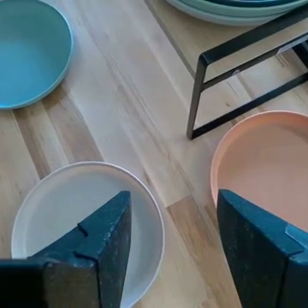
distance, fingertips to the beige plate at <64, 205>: 28.5 cm.
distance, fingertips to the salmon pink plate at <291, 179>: 30.5 cm.
